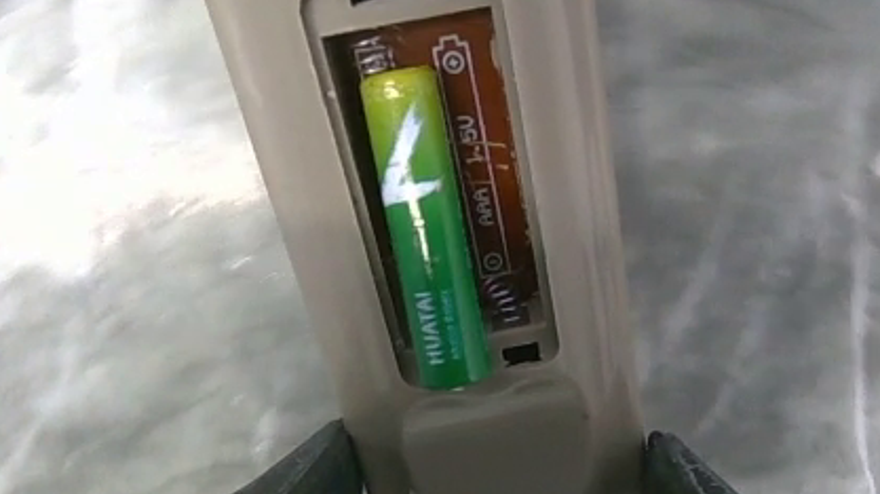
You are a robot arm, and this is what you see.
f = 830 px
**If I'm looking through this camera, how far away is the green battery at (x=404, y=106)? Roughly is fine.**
0.11 m

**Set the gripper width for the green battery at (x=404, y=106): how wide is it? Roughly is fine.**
0.01 m

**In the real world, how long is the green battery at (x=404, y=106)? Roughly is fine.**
0.04 m

